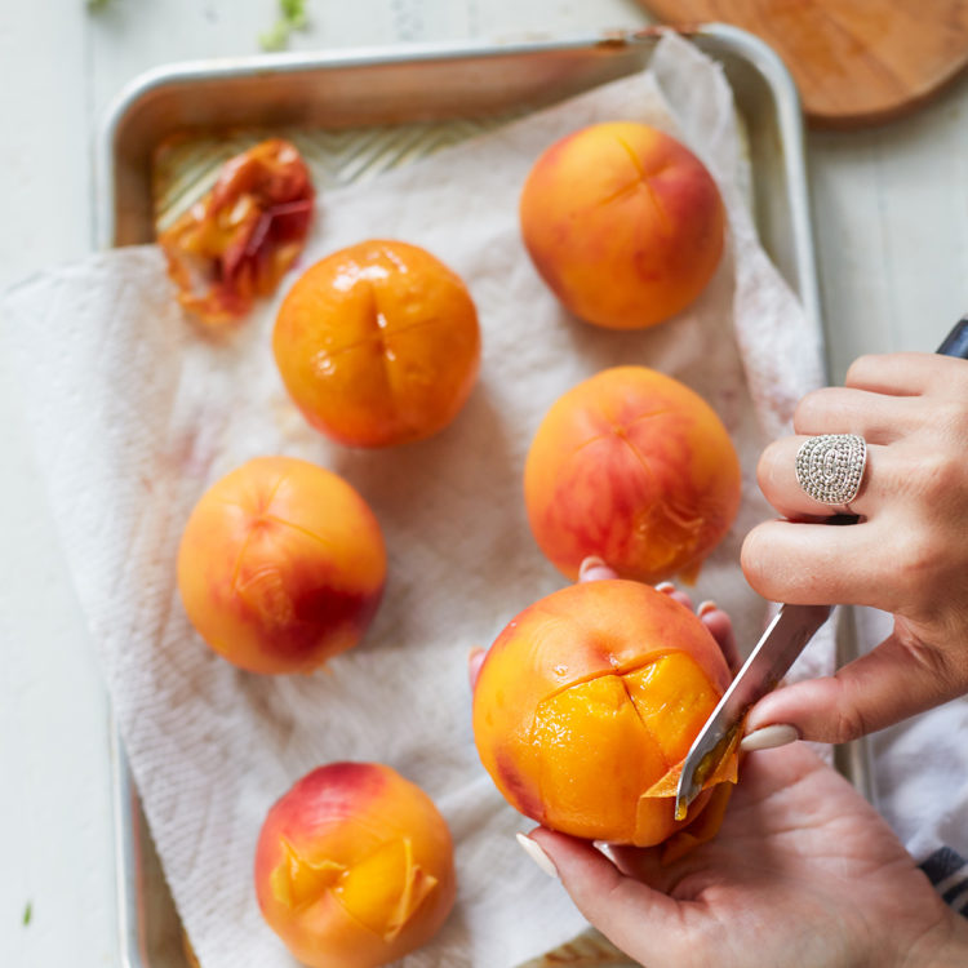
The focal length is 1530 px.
- camera proximity the point at x=136, y=531 vs the paring knife near x=747, y=693: The paring knife near x=747, y=693.
- depth of the silver ring near x=831, y=467: 40.6 centimeters.
- range to the point at x=284, y=423: 56.3 centimeters.
- distance between the silver ring near x=831, y=467 and the point at x=136, y=531: 25.5 centimeters.
- measured depth of the point at x=372, y=829: 48.7 centimeters.
- the point at x=155, y=542 z-depth: 54.3 centimeters.
- spatial distance the paring knife near x=747, y=693 to the point at x=155, y=542: 22.5 centimeters.
